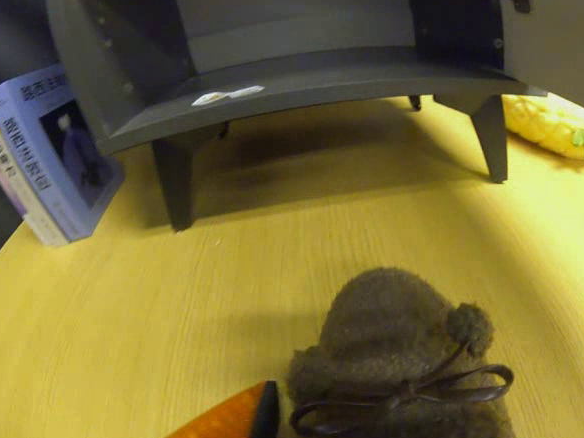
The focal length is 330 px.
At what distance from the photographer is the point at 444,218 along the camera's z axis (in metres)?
0.263

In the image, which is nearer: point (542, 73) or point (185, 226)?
point (542, 73)

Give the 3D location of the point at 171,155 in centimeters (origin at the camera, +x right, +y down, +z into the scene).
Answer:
(-11.6, -7.2, 29.8)

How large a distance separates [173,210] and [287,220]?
11.6 cm

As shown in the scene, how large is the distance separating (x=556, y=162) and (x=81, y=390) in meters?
0.567

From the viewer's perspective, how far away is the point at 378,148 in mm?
388

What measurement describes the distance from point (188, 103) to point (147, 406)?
268 millimetres

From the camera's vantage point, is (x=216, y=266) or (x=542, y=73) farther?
(x=216, y=266)

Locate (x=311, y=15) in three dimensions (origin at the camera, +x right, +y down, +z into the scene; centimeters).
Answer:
(2.2, -36.2, 41.1)

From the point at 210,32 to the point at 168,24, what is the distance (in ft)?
0.266

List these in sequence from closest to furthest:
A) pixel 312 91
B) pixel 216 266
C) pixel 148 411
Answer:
pixel 148 411
pixel 312 91
pixel 216 266

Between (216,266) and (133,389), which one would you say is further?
(216,266)

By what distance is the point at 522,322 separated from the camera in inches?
6.55

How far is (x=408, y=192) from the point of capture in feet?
0.994

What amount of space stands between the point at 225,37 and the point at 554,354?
0.583m

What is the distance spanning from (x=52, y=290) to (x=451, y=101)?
0.472 metres

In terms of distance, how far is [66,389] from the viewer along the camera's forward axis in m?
0.182

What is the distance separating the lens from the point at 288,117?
21.25 inches

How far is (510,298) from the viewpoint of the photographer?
0.603ft

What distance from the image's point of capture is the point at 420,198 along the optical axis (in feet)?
0.958

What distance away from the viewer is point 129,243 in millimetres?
325

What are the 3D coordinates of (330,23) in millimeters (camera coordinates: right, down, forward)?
(52, -349, 418)

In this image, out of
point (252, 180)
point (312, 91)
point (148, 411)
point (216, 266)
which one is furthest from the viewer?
point (252, 180)
